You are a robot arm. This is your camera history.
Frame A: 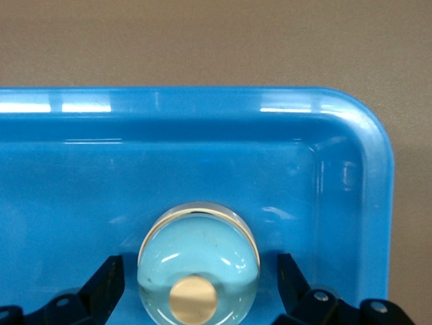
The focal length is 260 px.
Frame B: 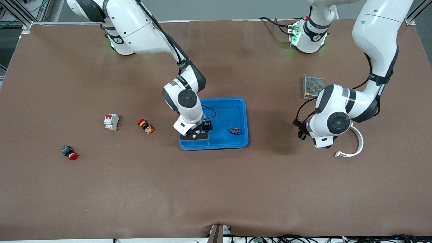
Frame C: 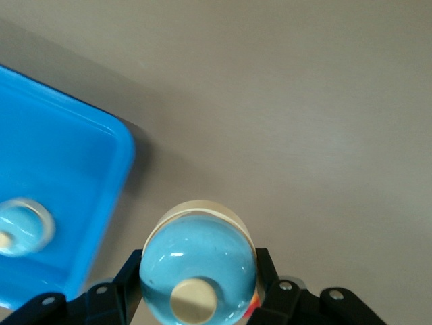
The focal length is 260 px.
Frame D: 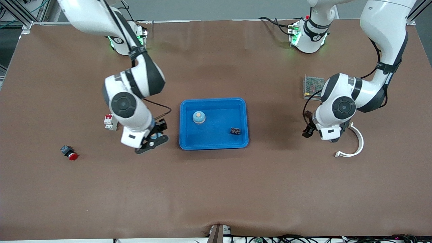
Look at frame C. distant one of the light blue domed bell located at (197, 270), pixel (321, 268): Pixel (321, 268).
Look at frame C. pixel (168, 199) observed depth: 32 cm.
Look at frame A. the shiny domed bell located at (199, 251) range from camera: 11 cm.
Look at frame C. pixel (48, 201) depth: 31 cm.
